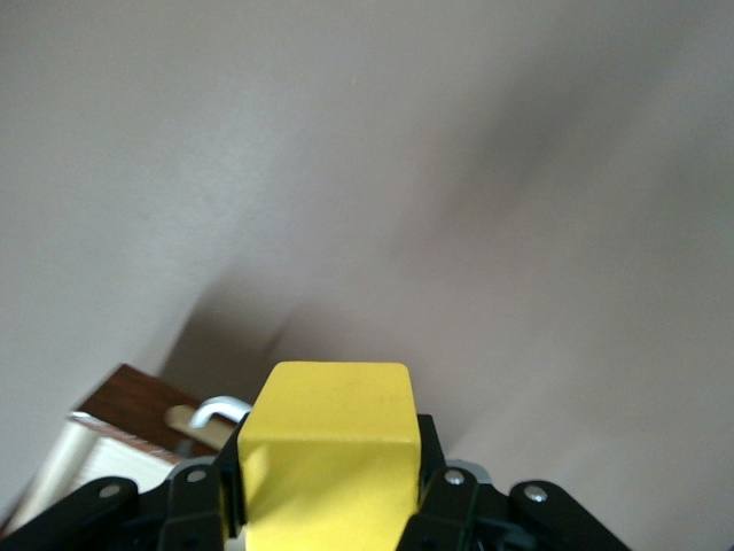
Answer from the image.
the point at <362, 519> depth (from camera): 12.3 cm
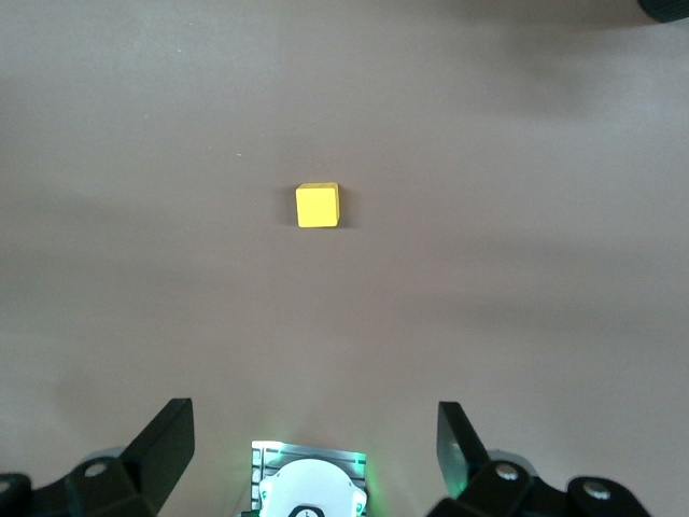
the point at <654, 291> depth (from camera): 57.8 cm
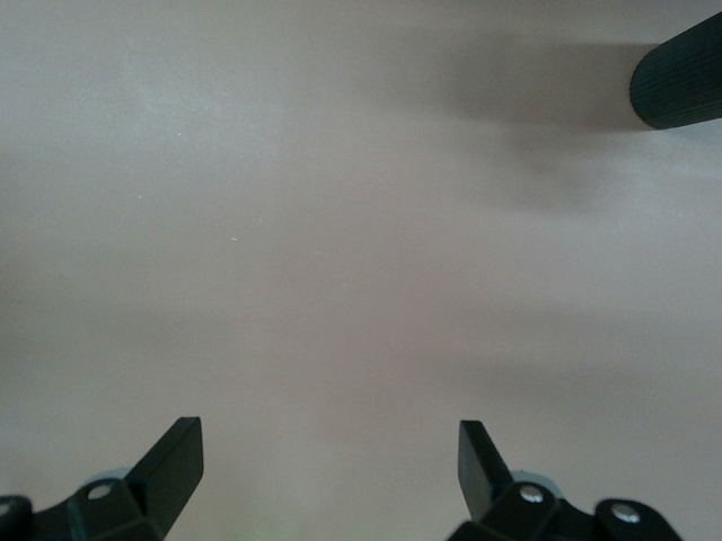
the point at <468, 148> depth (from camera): 52.9 cm
